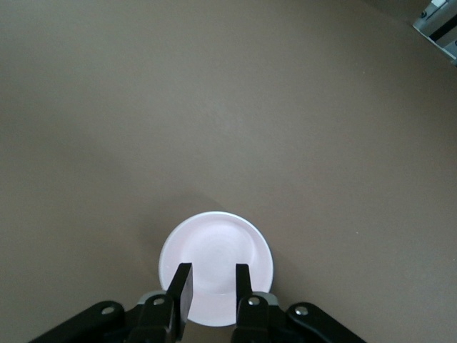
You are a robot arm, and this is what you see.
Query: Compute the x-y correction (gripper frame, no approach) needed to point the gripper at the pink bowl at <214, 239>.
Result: 1.0 centimeters to the left, then 3.2 centimeters down.
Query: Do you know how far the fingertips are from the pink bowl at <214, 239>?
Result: 17.3 centimeters.
